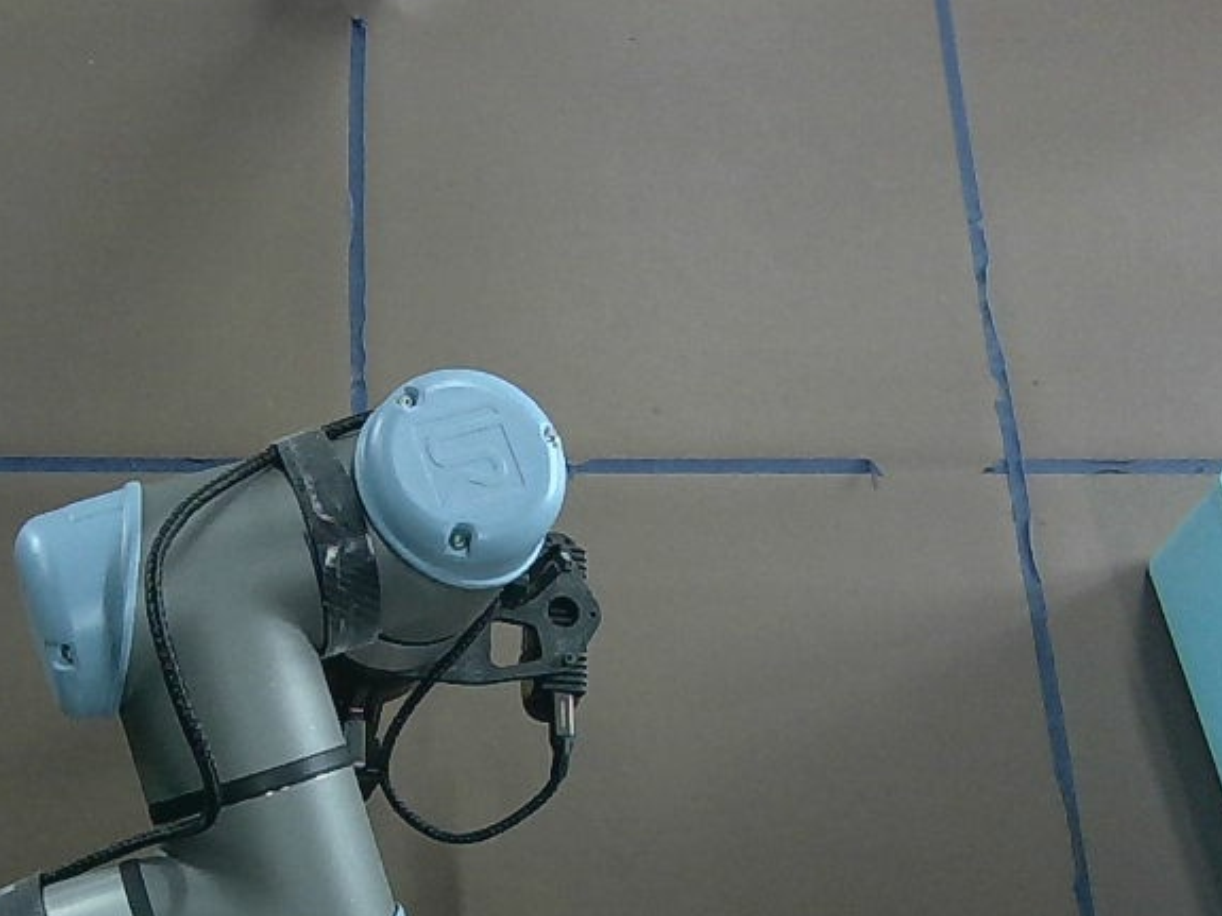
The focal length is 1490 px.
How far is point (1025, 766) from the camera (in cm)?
83.4
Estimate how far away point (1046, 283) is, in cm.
94.3
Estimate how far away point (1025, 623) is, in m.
0.863
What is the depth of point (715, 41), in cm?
101.9
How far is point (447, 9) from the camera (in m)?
1.024
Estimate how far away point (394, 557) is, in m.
0.527
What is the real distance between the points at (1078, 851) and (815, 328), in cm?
35.3
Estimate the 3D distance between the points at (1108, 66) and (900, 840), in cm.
57.6
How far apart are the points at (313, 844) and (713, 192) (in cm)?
64.1
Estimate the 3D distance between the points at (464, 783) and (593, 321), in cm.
31.4
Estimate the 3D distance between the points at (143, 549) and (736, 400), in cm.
52.9
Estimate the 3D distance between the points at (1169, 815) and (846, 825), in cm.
18.0
